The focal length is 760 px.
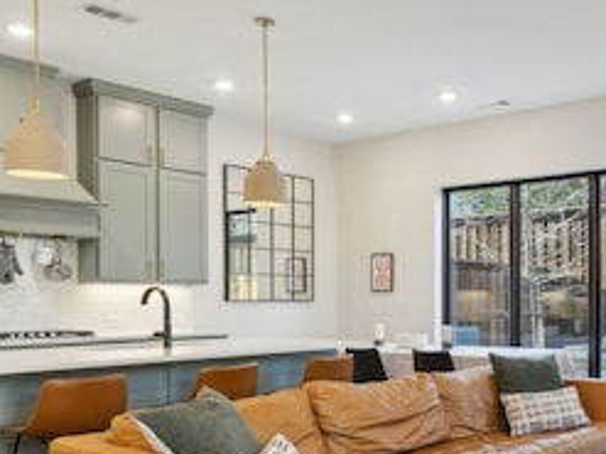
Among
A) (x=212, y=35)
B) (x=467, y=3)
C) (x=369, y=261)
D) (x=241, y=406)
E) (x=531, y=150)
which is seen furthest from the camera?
(x=369, y=261)

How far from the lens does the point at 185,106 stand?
7131mm

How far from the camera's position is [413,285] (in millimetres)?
7671

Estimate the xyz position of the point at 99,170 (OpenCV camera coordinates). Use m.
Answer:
(-1.51, -0.41, 6.61)

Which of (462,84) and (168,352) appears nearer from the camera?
(168,352)

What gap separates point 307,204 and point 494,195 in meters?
2.05

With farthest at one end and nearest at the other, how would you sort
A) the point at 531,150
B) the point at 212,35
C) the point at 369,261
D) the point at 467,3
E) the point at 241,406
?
the point at 369,261 > the point at 531,150 > the point at 212,35 > the point at 467,3 > the point at 241,406

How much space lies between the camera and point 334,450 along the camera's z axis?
335 centimetres

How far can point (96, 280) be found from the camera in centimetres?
662

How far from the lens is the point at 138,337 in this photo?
6637 millimetres

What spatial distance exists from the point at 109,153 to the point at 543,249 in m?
3.74

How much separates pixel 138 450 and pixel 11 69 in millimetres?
4288

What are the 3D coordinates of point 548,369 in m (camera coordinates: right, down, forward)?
(1.41, 0.82, 4.16)

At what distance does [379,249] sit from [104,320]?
108 inches

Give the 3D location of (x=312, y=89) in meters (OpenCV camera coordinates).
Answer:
(0.13, -1.10, 6.49)

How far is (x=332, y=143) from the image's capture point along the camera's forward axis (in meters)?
8.52

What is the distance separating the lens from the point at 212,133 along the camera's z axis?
752 cm

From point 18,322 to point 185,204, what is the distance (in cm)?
160

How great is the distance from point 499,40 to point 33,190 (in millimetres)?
3414

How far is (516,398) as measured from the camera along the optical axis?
13.1ft

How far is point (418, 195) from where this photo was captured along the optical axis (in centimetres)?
771

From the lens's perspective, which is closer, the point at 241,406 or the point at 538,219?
the point at 241,406

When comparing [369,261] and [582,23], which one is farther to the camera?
[369,261]
